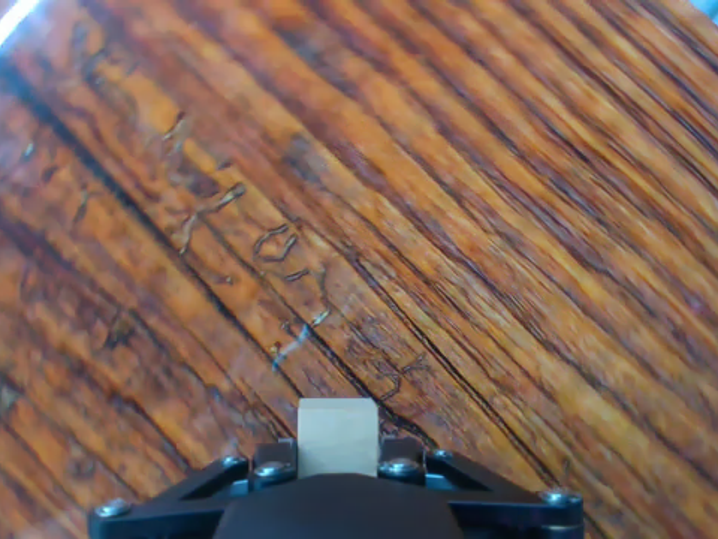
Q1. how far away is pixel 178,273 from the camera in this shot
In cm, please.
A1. The depth is 37.2 cm.

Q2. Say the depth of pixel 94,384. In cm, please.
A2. It's roughly 37.8 cm from the lens.

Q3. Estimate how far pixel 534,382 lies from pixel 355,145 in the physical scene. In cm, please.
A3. ~16.1 cm

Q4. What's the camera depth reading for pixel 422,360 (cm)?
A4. I'd estimate 37.1 cm.

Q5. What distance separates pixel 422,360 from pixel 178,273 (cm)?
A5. About 14.3 cm.

